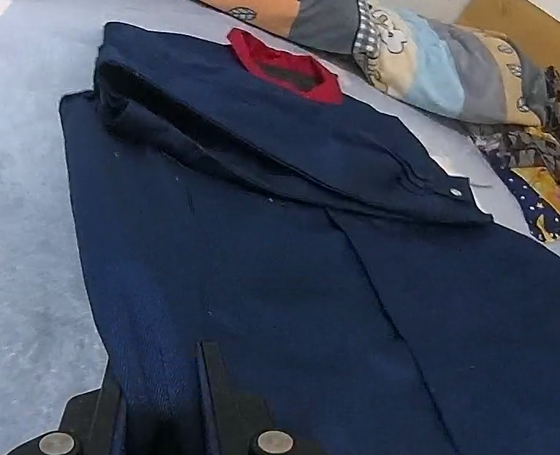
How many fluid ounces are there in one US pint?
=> There are 16 US fluid ounces in one US pint.
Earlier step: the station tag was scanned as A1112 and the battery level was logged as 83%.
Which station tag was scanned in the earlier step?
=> The station tag scanned was A1112.
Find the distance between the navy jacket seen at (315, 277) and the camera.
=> I'd say 33.9 cm.
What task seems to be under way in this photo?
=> Folding or handling a garment
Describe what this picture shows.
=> Black gripper jaws are at the bottom edge by a partly folded navy garment with a red collar, which lies on a pale surface with patterned fabric behind it.
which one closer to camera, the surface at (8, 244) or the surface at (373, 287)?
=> Closer: the surface at (8, 244)
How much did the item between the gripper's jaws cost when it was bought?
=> The photo doesn't show what it cost, so I can't tell.
